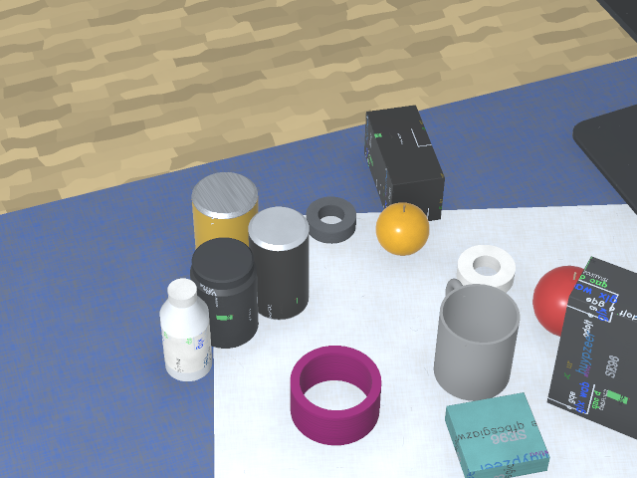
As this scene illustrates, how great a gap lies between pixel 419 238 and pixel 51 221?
44.3 centimetres

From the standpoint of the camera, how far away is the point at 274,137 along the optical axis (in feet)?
9.64

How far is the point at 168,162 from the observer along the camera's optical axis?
9.460ft

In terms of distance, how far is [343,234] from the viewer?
5.482ft

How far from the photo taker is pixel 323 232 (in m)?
1.66

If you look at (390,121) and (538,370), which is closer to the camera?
(538,370)

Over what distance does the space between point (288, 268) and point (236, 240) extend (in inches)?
2.50

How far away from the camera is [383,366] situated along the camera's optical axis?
1.55 m

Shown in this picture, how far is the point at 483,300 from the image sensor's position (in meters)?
1.52

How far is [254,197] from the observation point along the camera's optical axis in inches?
61.96

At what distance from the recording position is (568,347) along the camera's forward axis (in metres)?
1.44

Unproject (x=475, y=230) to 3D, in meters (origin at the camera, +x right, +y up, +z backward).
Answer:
(0.188, 0.010, -1.694)

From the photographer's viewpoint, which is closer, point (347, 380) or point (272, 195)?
point (347, 380)

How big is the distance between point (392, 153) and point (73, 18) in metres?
1.71

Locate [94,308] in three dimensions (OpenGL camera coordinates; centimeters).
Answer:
(-25.5, -7.8, -160.4)

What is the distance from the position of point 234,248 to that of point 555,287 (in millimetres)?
352

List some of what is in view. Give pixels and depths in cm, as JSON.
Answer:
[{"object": "bottle", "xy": [185, 332], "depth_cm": 147.3}]

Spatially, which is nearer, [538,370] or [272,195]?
[538,370]
